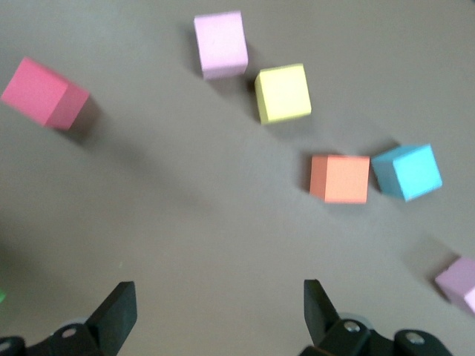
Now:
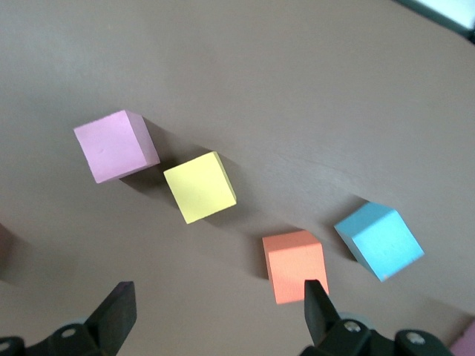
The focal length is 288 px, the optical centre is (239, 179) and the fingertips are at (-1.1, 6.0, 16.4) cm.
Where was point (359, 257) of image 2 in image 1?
[389, 183]
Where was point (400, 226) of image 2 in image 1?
[430, 159]
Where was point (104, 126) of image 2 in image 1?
[219, 21]
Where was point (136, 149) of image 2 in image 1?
[241, 46]
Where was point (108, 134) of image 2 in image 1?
[222, 29]
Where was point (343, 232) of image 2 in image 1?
[380, 161]
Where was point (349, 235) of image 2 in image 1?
[390, 160]
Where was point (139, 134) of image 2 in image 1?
[244, 36]
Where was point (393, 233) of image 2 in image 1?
[423, 164]
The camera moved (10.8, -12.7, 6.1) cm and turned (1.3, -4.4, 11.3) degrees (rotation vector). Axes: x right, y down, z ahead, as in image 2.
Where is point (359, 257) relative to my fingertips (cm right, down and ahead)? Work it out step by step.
Same point in image 1: (389, 183)
Lens distortion: small
With the camera's turn undone = (389, 183) rotated by (-1.3, 4.4, -11.3) degrees = (417, 157)
Parallax in y = 157 - 257 = -100 px
Pixels from centre = 157 - 179 = -22 px
Depth = (focal length * move down - pixels from centre * move ahead) / parallax = (288 * (-12.7) - (-22) * 6.1) / (-100) = (-3657.6 - (-134.2)) / (-100) = -3523.4 / (-100) = 35.2 cm
Right of the camera ~ 14.9 cm
Down from the camera ~ 9.7 cm
Offset = (right, down, depth) - fingertips = (14.9, 9.7, 35.2) - (-1.1, 6.0, 16.4) = (16.0, 3.7, 18.8) cm
Between the fingers? no
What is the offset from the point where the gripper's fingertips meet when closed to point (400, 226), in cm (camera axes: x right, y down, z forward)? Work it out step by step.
Same point in image 1: (430, 159)
Lens distortion: small
With the camera's turn undone = (430, 159) rotated by (-1.3, 4.4, -11.3) degrees = (455, 123)
Parallax in y = 123 - 226 = -103 px
Pixels from centre = 123 - 179 = -56 px
Depth = (focal length * move down - pixels from centre * move ahead) / parallax = (288 * (-12.7) - (-56) * 6.1) / (-103) = (-3657.6 - (-341.6)) / (-103) = -3316 / (-103) = 32.2 cm
Right of the camera ~ 18.2 cm
Down from the camera ~ 5.4 cm
Offset = (right, down, depth) - fingertips = (18.2, 5.4, 32.2) - (-1.1, 6.0, 16.4) = (19.3, -0.6, 15.8) cm
Between the fingers? no
